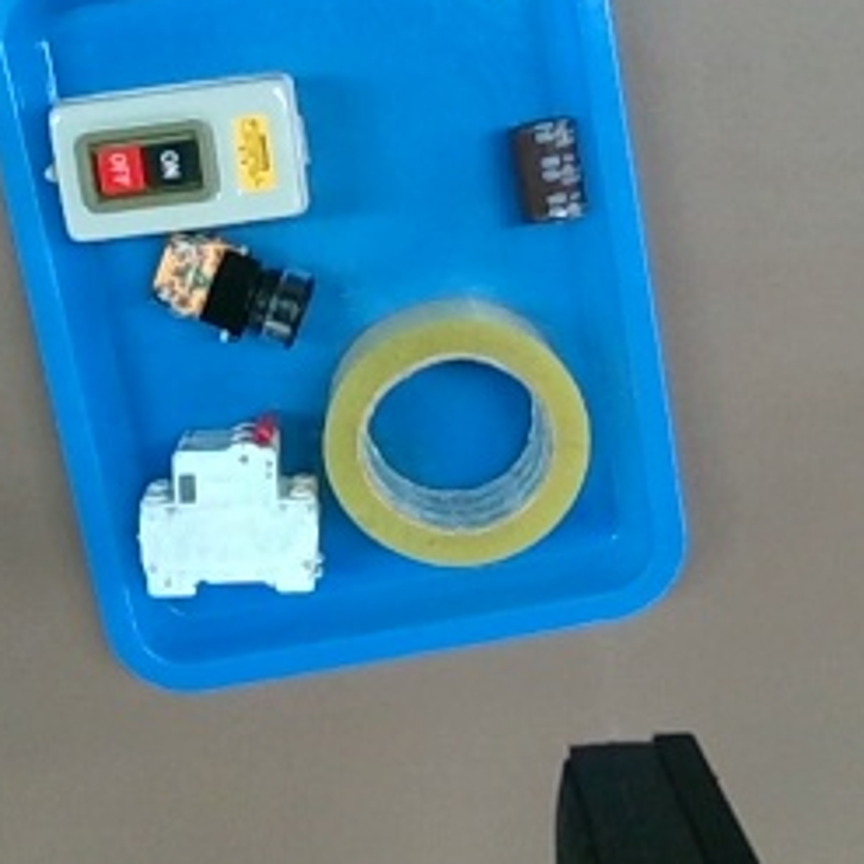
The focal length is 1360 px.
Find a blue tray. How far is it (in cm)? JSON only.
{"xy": [435, 8], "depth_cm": 58.8}
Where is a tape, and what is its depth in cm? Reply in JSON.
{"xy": [491, 522], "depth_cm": 58.8}
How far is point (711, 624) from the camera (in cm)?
64.6
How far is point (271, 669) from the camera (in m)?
0.616
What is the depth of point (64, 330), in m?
0.585
